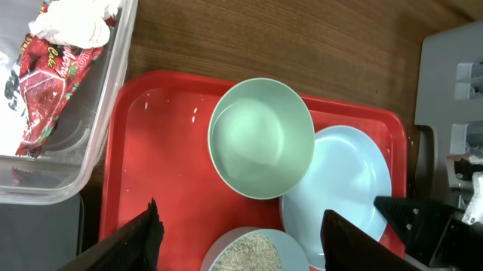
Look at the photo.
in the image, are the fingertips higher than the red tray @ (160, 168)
no
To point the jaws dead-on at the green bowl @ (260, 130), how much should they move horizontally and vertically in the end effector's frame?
2.3 centimetres to the right; 5.0 centimetres down
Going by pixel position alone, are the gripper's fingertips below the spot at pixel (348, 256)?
no
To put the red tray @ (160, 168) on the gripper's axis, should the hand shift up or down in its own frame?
down
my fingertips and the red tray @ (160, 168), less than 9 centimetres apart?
no
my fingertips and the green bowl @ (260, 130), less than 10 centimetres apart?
no
